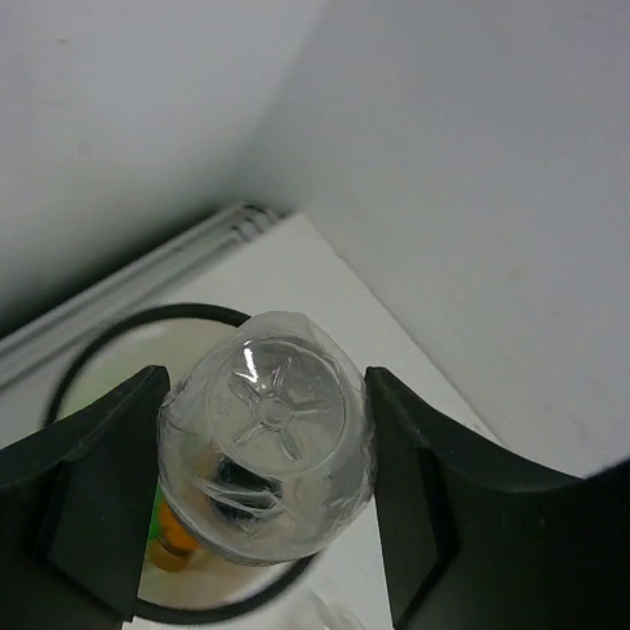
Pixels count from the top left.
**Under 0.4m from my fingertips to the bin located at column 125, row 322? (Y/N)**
Y

